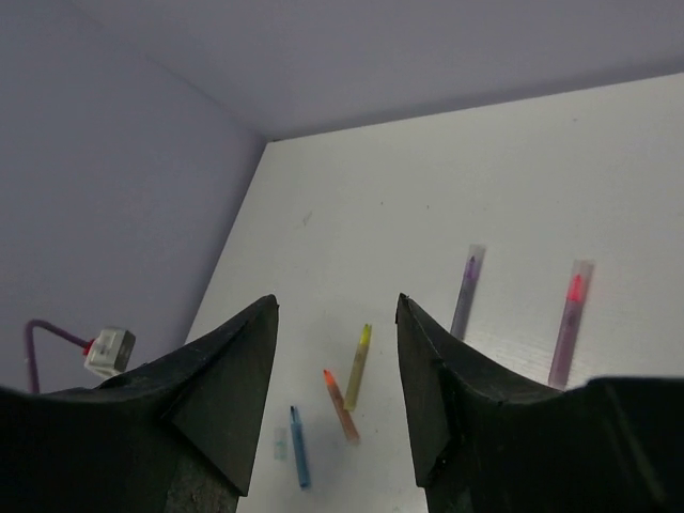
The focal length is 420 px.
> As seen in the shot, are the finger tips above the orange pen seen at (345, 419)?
yes
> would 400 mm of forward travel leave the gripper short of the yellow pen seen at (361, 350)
no
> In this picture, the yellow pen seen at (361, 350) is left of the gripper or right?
right
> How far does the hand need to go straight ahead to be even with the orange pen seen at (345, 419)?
90 mm
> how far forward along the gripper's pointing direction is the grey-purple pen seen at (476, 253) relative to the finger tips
223 mm
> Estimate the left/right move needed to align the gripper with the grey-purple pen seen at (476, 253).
144 mm to the right
